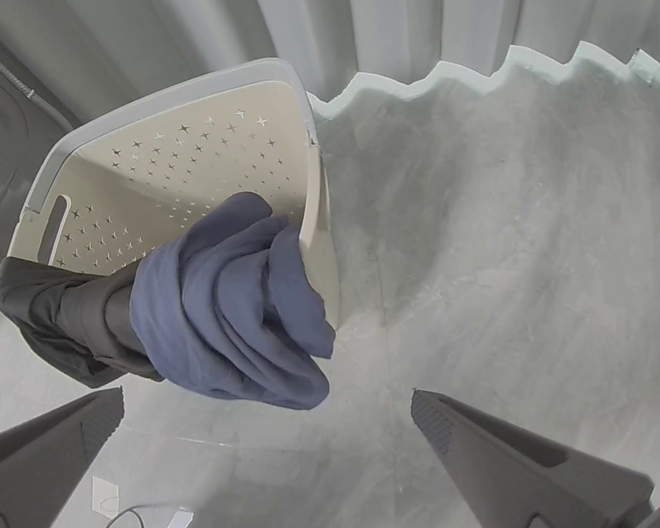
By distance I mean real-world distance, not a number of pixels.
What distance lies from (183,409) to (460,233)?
60.0cm

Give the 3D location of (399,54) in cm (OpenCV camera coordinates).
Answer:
(17.7, -46.2, 61.6)

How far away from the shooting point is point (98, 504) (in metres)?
0.442

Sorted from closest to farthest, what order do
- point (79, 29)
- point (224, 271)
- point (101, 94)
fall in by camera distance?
point (224, 271)
point (79, 29)
point (101, 94)

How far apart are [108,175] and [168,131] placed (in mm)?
140

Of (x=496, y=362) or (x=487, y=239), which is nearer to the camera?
(x=496, y=362)

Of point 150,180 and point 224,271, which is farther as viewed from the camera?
point 150,180

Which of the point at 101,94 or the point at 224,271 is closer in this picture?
the point at 224,271

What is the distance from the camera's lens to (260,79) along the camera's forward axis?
0.300m

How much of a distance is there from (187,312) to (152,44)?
67.4 cm

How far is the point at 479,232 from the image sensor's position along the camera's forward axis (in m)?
0.554

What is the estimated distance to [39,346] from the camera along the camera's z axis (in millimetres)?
247

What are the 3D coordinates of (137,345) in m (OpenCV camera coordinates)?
(-0.170, 0.078, 0.242)

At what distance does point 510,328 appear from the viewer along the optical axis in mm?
486

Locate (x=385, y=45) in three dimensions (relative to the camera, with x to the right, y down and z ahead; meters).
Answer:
(0.145, -0.481, 0.607)

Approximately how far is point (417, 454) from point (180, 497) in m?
0.413

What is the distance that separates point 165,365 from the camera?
21.1cm

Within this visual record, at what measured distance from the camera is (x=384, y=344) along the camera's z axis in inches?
19.98

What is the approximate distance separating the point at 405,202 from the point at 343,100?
0.333m

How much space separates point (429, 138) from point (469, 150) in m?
0.088

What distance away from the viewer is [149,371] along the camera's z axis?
0.916 feet

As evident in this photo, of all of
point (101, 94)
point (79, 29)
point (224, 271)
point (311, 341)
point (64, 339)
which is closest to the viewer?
point (224, 271)

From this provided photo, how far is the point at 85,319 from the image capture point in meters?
0.229
